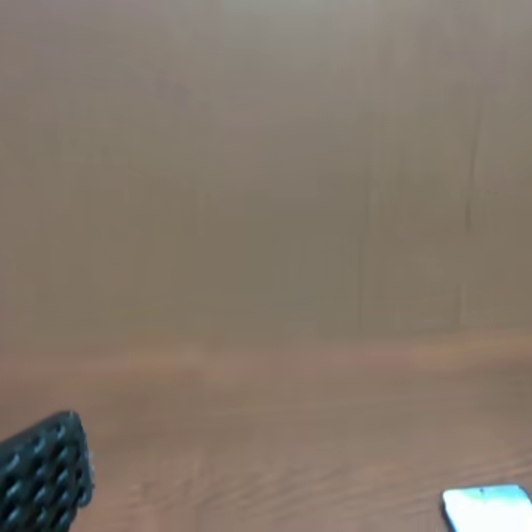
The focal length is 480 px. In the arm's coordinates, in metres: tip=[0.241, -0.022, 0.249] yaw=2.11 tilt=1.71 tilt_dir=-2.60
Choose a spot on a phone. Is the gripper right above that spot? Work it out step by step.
Phone: at (489, 509)
Going straight down, the gripper lands: below the image
Offset right in the image: about 0.151 m
Offset up in the image: about 0.231 m
Image right, in the arm's axes = (cos(yaw), sin(yaw)) = (cos(2.11), sin(2.11)) = (-0.513, 0.858)
Image up, in the arm's axes = (-sin(yaw), cos(yaw)) = (-0.858, -0.513)
Move = offset right * image right + offset up * image up = 0.151 * (-0.513, 0.858) + 0.231 * (-0.858, -0.513) = (-0.276, 0.011) m
Target = tip + move = (0.241, -0.022) + (-0.276, 0.011) = (-0.035, -0.011) m
Length of the move = sqrt((-0.276)^2 + 0.011^2) = 0.276 m
Lined up (within 0.02 m)? 0.276 >= 0.02, so no
